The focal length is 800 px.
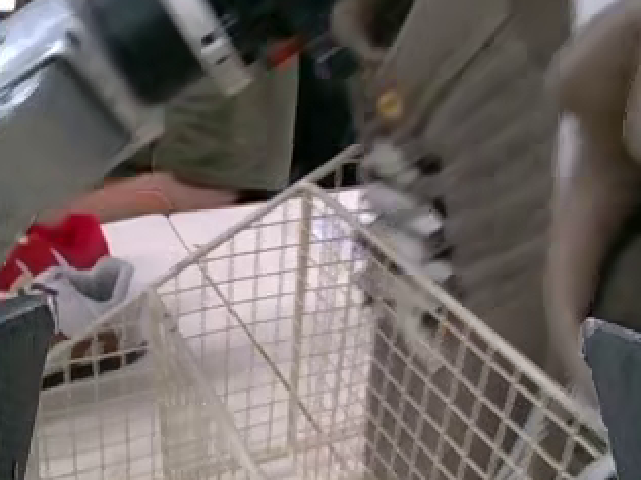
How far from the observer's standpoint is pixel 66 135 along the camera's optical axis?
0.795ft

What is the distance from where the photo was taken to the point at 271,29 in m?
0.24

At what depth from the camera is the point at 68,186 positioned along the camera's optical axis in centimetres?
25.0

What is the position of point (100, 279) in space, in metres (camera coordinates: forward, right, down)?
(0.573, -0.161, 0.029)

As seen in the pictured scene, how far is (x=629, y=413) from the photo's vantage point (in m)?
0.09

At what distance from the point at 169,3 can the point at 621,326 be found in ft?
0.57

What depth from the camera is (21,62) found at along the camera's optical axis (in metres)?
0.24

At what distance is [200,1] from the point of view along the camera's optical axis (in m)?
0.23

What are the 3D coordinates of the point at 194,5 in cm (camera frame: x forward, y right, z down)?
(23.1, -3.6, -6.7)

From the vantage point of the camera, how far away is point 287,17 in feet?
0.78

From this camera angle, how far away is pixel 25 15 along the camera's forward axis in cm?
25.9

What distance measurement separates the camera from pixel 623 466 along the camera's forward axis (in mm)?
93

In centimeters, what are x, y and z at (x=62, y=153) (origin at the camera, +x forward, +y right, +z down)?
(24.4, -8.0, -2.7)
